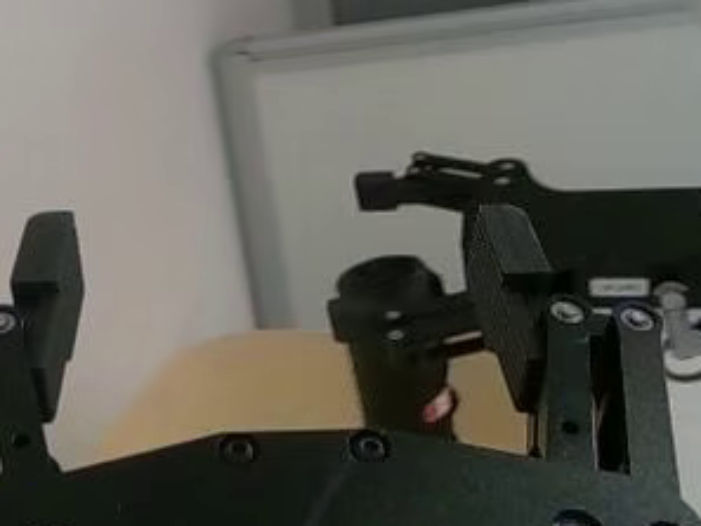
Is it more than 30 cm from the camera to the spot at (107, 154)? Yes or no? Yes.
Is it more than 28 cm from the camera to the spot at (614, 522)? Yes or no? No.
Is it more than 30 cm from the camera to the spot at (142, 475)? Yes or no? No.
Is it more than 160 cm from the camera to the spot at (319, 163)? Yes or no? No.
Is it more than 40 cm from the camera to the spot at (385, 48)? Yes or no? Yes.
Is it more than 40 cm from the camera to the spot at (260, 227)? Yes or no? Yes.
